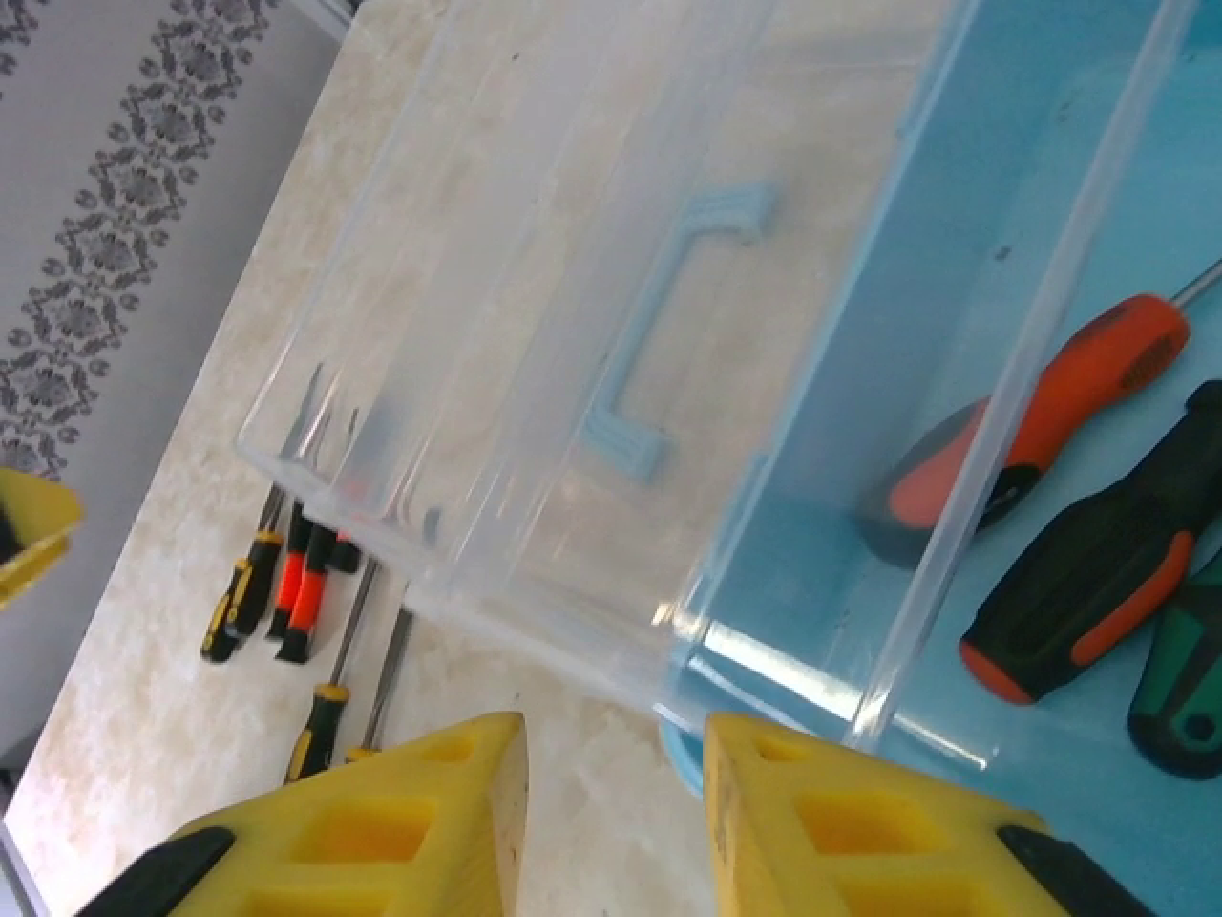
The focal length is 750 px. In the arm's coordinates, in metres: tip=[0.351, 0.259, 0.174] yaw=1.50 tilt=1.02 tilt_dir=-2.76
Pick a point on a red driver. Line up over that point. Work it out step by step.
Red driver: pixel (1041, 430)
Going straight down, the gripper lands at: (939, 779)
Offset right in the picture ~ 0.048 m
Offset up in the picture ~ 0.087 m
Picture right, in the arm's axes = (cos(yaw), sin(yaw)) = (cos(1.50), sin(1.50)) = (0.071, 0.997)
Picture up, in the arm's axes = (-sin(yaw), cos(yaw)) = (-0.997, 0.071)
Move = offset right * picture right + offset up * picture up = 0.048 * (0.071, 0.997) + 0.087 * (-0.997, 0.071) = (-0.083, 0.054) m
Target = tip + move = (0.351, 0.259) + (-0.083, 0.054) = (0.268, 0.313) m
Length of the move = sqrt((-0.083)**2 + 0.054**2) = 0.099 m
Lined up to begin with (within 0.02 m)? 0.099 >= 0.02, so no
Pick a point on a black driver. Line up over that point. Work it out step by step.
Black driver: pixel (1098, 575)
Going straight down, the gripper lands at: (939, 779)
Offset right in the picture ~ 0.052 m
Offset up in the picture ~ 0.044 m
Picture right, in the arm's axes = (cos(yaw), sin(yaw)) = (cos(1.50), sin(1.50)) = (0.071, 0.997)
Picture up, in the arm's axes = (-sin(yaw), cos(yaw)) = (-0.997, 0.071)
Move = offset right * picture right + offset up * picture up = 0.052 * (0.071, 0.997) + 0.044 * (-0.997, 0.071) = (-0.040, 0.055) m
Target = tip + move = (0.351, 0.259) + (-0.040, 0.055) = (0.311, 0.314) m
Length of the move = sqrt((-0.040)**2 + 0.055**2) = 0.068 m
Lined up to begin with (within 0.02 m)? 0.068 >= 0.02, so no
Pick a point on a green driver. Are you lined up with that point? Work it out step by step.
Green driver: pixel (1184, 677)
Going straight down, the gripper lands at: (939, 779)
Offset right in the picture ~ 0.063 m
Offset up in the picture ~ 0.018 m
Picture right, in the arm's axes = (cos(yaw), sin(yaw)) = (cos(1.50), sin(1.50)) = (0.071, 0.997)
Picture up, in the arm's axes = (-sin(yaw), cos(yaw)) = (-0.997, 0.071)
Move = offset right * picture right + offset up * picture up = 0.063 * (0.071, 0.997) + 0.018 * (-0.997, 0.071) = (-0.013, 0.064) m
Target = tip + move = (0.351, 0.259) + (-0.013, 0.064) = (0.338, 0.323) m
Length of the move = sqrt((-0.013)**2 + 0.064**2) = 0.065 m
Lined up (within 0.02 m)? 0.065 >= 0.02, so no
